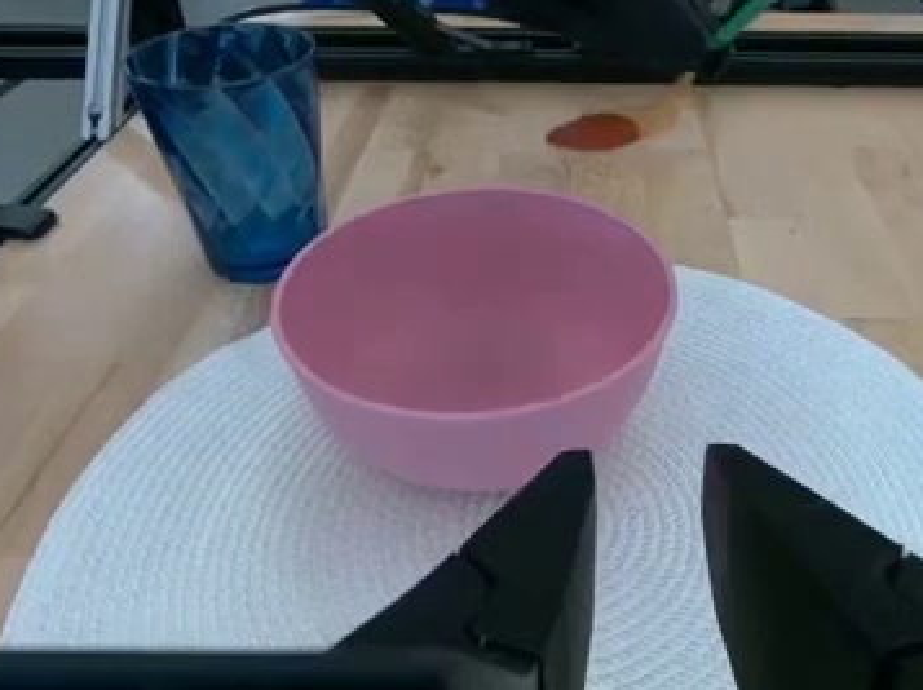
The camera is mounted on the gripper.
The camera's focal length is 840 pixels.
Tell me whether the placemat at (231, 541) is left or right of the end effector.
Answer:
Confirmed: left.
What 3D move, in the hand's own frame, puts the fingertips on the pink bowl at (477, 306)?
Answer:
Move 2.0 inches left, 2.7 inches down and 10.7 inches forward.
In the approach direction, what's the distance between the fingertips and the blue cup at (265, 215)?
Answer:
Approx. 12.7 inches.
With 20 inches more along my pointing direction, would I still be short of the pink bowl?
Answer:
no
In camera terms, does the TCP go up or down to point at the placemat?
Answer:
Looks like down.
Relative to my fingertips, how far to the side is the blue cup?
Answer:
I'd say 6.4 inches left.
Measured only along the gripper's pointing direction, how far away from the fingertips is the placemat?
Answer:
Close to 6.5 inches.
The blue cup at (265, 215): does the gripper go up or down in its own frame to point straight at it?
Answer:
To aim directly at the blue cup at (265, 215), the end effector must shift, in its own frame, down.
